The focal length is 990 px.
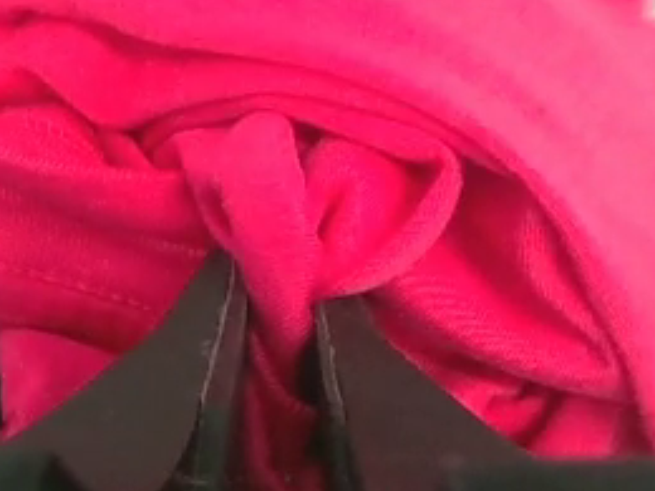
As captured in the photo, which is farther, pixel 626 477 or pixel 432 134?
pixel 432 134

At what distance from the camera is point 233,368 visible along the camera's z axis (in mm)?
107

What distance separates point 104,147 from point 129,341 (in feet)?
0.106

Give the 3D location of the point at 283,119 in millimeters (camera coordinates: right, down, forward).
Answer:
(-7, -20, 153)

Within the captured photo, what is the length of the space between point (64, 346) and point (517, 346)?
6.8 cm

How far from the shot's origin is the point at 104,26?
161 millimetres

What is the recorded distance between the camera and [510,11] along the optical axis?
158mm

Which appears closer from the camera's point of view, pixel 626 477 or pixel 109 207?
pixel 626 477

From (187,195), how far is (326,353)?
2.11 inches

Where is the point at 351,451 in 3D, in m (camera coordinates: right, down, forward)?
(0.002, 0.016, 0.079)

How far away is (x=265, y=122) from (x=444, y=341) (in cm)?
4.3

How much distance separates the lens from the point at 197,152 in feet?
0.496

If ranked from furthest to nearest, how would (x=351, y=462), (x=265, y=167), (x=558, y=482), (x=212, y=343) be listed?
1. (x=265, y=167)
2. (x=212, y=343)
3. (x=351, y=462)
4. (x=558, y=482)

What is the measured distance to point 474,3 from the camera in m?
0.156

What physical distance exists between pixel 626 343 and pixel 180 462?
0.088m

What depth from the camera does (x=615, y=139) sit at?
0.152m

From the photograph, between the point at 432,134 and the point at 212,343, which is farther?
the point at 432,134

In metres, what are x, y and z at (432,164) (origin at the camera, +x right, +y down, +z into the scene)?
(0.016, -0.012, 0.151)

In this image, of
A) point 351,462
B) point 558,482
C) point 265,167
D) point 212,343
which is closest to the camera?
point 558,482

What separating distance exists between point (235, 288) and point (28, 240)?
4.5cm

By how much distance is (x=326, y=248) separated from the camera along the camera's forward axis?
0.475ft

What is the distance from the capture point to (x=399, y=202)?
0.148 meters

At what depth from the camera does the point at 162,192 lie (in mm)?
151
